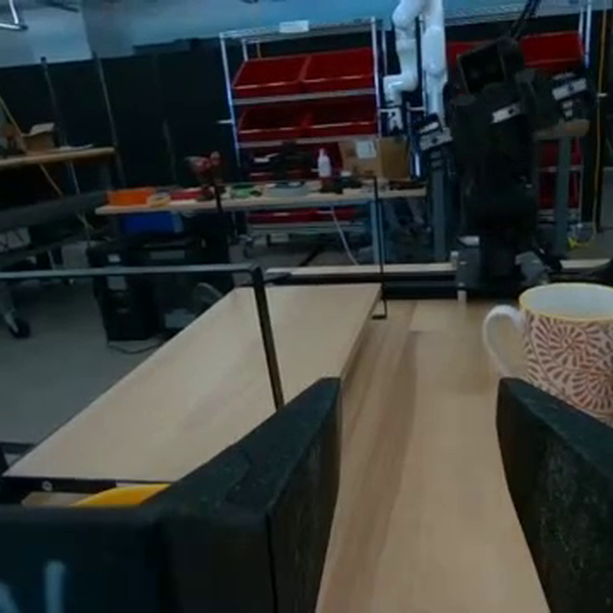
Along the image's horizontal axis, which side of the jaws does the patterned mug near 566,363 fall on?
right
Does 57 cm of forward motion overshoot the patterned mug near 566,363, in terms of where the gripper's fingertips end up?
yep
